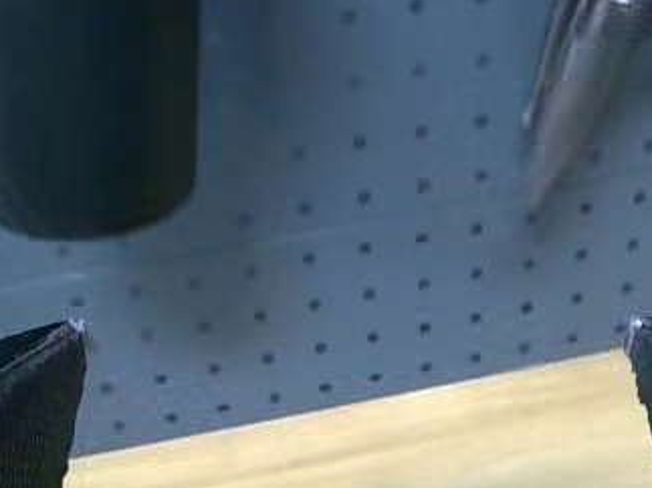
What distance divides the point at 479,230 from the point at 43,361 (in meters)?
0.271

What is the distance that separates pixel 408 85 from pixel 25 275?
6.53 inches

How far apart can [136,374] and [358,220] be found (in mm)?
121

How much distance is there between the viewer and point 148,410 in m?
0.360

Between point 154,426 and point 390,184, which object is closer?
point 390,184

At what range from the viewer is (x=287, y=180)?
308 millimetres

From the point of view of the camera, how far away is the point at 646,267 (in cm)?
36.8

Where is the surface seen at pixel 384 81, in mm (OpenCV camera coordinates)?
(21, -58, 290)

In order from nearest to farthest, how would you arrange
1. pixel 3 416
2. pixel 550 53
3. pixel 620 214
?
pixel 3 416 → pixel 550 53 → pixel 620 214

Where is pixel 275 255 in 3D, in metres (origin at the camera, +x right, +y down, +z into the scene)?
(-0.021, 0.005, 0.330)

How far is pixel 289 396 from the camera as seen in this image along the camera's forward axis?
0.374m

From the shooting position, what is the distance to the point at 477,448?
0.345 metres

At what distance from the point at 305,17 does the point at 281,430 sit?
0.611 ft

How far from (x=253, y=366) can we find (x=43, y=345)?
27.3 cm

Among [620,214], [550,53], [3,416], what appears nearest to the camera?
[3,416]

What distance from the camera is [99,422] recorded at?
358 millimetres

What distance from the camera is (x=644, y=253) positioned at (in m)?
0.363

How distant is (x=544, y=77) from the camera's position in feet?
0.963

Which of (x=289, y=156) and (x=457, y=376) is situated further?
(x=457, y=376)

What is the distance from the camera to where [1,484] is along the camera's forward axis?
7.2 cm

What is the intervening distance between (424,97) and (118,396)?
7.41 inches

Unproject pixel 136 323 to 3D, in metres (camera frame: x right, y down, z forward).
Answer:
(-0.082, 0.034, 0.336)
